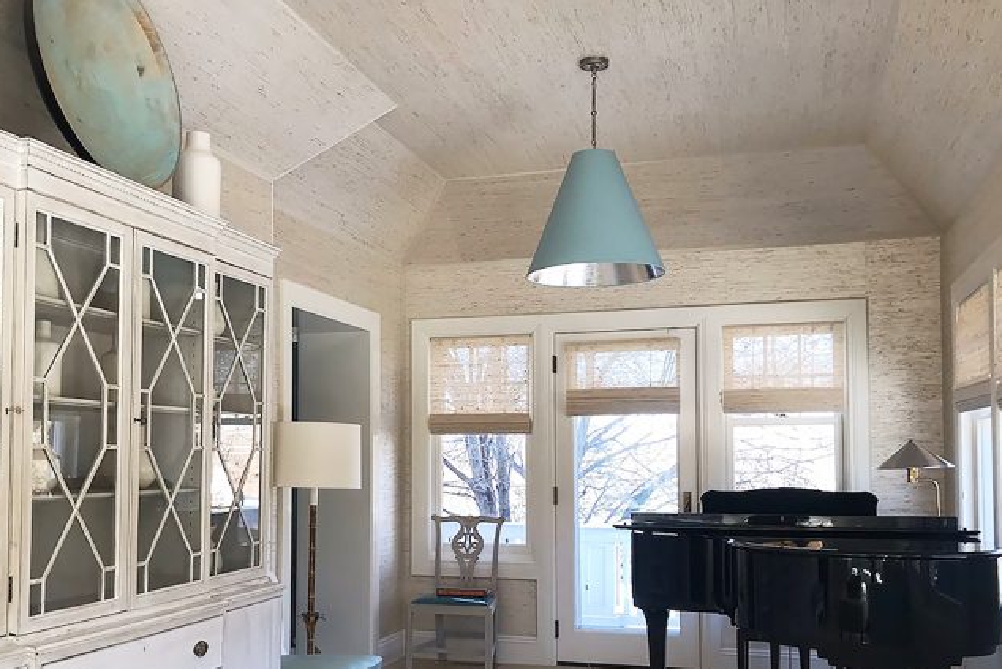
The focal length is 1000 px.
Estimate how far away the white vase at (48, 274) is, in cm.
260.8
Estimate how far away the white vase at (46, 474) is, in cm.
260.4
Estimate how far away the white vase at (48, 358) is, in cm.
261.9
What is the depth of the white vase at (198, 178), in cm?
343.0
